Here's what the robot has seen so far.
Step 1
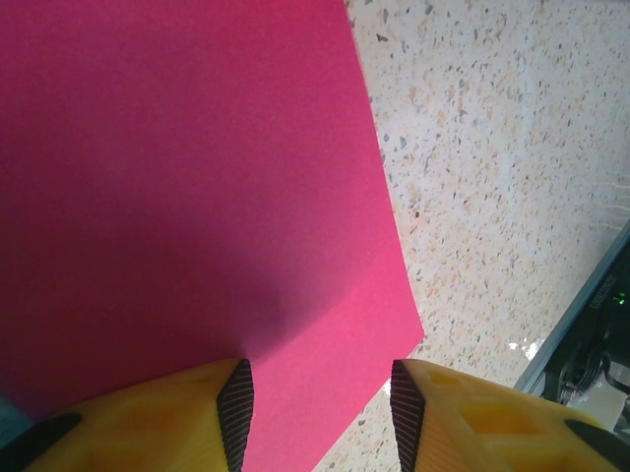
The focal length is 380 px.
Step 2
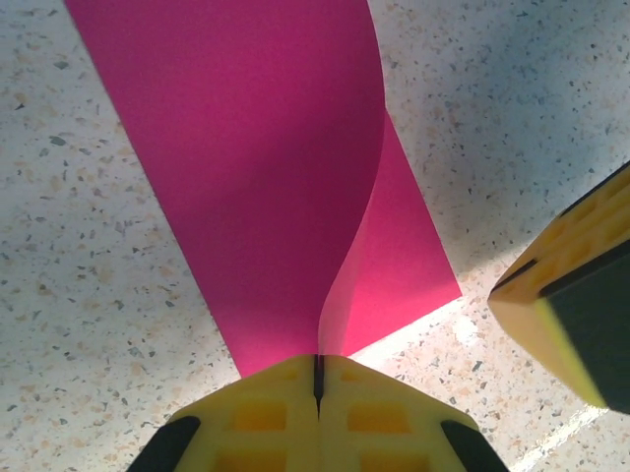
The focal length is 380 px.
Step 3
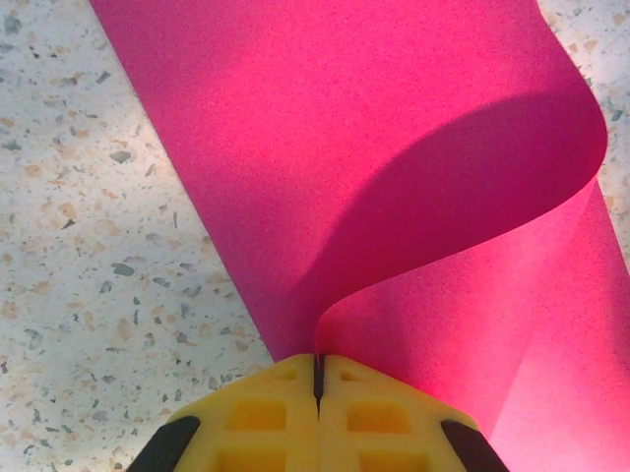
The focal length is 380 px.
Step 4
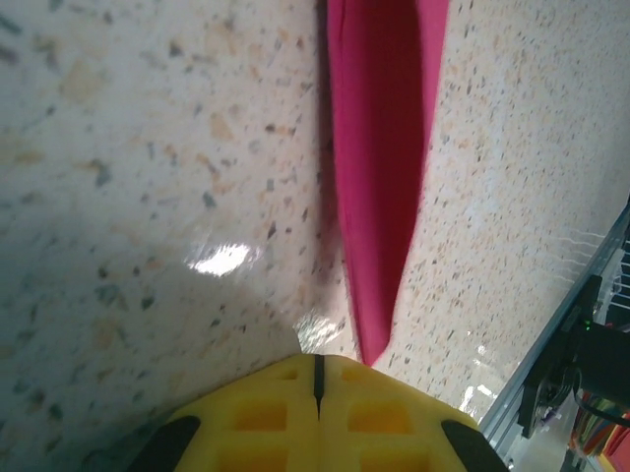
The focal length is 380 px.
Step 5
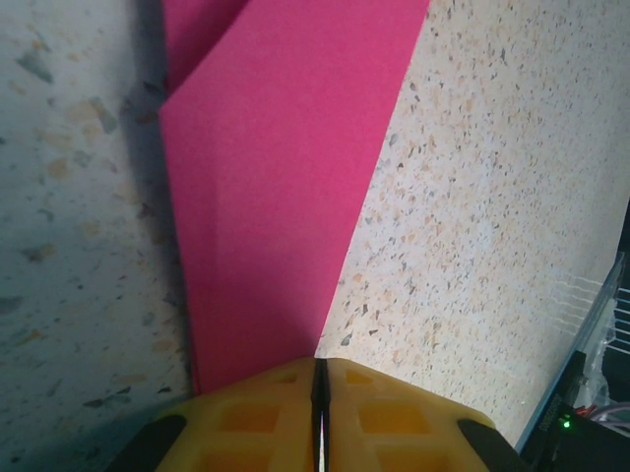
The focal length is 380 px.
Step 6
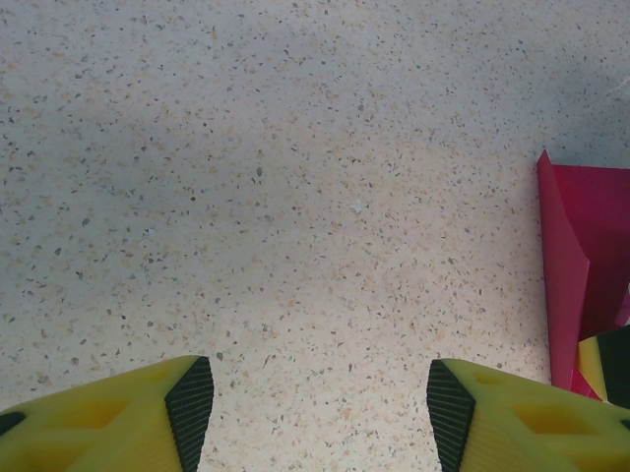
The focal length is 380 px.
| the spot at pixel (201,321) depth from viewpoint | 0.200 m. |
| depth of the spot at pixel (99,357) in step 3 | 0.093 m. |
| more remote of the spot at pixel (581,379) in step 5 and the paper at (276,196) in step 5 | The spot at pixel (581,379) in step 5. |
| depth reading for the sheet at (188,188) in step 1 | 0.073 m. |
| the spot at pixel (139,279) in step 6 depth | 0.195 m. |
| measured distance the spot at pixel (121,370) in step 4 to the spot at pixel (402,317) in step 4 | 0.087 m. |
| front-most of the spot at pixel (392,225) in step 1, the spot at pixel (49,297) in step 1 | The spot at pixel (49,297) in step 1. |
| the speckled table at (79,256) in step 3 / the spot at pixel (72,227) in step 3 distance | 0.007 m. |
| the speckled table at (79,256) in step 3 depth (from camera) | 0.090 m. |
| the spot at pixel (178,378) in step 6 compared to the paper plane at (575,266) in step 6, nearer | The spot at pixel (178,378) in step 6. |
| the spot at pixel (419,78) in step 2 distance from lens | 0.157 m. |
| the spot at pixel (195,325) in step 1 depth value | 0.081 m. |
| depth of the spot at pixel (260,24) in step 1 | 0.074 m. |
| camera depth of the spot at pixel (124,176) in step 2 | 0.136 m. |
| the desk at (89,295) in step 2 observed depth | 0.135 m. |
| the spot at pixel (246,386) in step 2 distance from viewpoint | 0.073 m. |
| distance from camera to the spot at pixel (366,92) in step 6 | 0.261 m. |
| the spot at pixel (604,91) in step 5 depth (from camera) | 0.246 m. |
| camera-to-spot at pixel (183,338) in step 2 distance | 0.141 m. |
